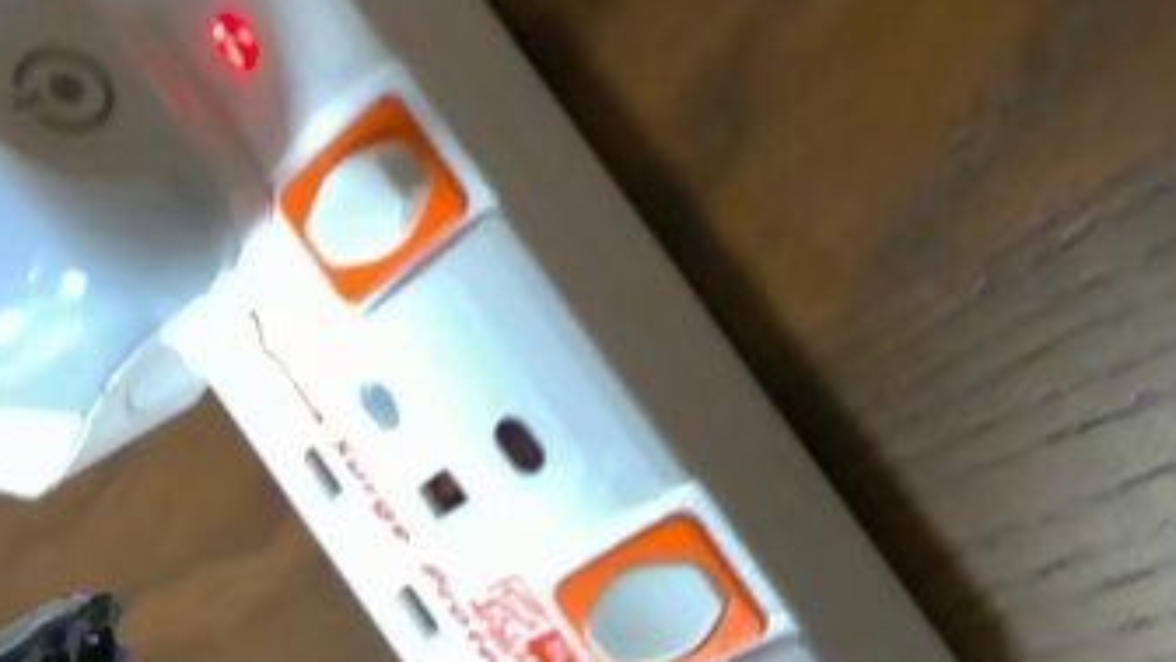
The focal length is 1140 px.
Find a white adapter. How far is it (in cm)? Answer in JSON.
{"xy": [183, 96], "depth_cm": 12.0}
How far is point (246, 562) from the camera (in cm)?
24.1
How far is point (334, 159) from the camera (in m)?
0.125
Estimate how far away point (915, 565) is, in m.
0.128
